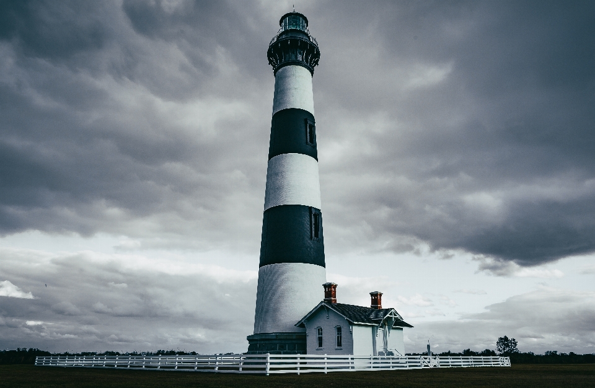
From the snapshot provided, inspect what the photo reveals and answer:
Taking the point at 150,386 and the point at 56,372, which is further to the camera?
the point at 56,372

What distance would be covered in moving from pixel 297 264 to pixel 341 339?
5291 millimetres

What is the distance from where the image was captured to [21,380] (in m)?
18.1

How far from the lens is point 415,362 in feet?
93.4

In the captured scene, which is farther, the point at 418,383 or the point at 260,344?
the point at 260,344

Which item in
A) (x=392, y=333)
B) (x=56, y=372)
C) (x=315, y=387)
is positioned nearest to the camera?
(x=315, y=387)

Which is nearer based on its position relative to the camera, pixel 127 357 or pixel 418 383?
pixel 418 383

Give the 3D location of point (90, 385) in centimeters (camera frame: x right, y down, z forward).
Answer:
(-744, 688, 1536)

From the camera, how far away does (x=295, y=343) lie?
88.8 feet

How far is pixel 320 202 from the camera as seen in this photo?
30266mm

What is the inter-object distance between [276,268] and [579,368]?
23446 millimetres

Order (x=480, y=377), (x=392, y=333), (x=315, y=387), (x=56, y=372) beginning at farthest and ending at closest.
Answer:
1. (x=392, y=333)
2. (x=56, y=372)
3. (x=480, y=377)
4. (x=315, y=387)

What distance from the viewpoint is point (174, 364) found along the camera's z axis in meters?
26.0

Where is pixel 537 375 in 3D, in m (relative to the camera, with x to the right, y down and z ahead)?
(12.21, 9.27, 21.77)

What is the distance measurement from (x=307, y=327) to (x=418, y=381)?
11.3 metres

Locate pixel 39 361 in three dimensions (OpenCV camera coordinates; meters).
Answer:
(-21.37, 13.83, 35.34)

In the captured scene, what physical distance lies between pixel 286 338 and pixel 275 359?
1.49 metres

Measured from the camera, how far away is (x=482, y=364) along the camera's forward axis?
3409 centimetres

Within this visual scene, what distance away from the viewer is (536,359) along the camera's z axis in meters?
52.7

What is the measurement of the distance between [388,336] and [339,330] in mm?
4551

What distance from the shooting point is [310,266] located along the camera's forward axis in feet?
91.0

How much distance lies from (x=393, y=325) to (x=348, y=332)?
5.11 metres

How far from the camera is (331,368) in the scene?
24953 millimetres
